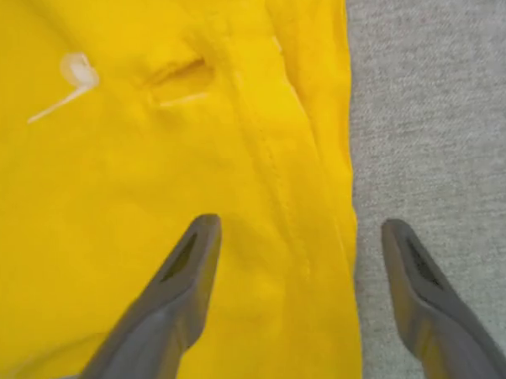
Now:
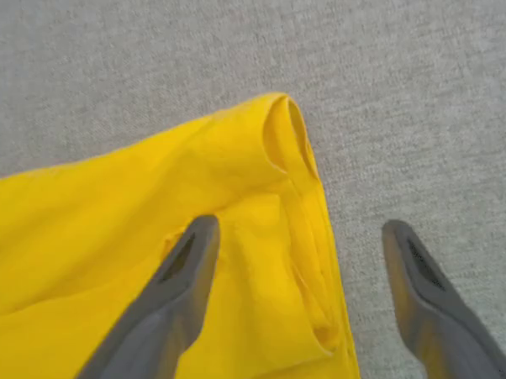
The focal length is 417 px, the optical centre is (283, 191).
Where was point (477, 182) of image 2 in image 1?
out of view
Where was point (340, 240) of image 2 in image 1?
[365, 157]
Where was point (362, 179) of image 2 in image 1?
[393, 91]
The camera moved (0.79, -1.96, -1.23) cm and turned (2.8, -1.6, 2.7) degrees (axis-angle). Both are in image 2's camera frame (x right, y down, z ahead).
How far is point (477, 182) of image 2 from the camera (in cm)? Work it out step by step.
In image 1: out of view, so can't triangulate
Estimated depth ≈ 11.9 cm
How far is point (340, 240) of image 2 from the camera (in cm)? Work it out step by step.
In image 1: (365, 157)
Lens distortion: small
Corrected for the turn = (365, 157) rotated by (-2.8, 1.6, -2.7) degrees = (376, 173)
Parallax in y = 173 − 240 = -67 px
Pixels from centre = 173 − 191 = -18 px
Depth = (focal length × move down − pixels from centre × move ahead) / parallax = (417 × (-1.96) − (-18) × (-1.23)) / (-67) = (-817.32 − 22.14) / (-67) = -839.46 / (-67) = 12.5 cm
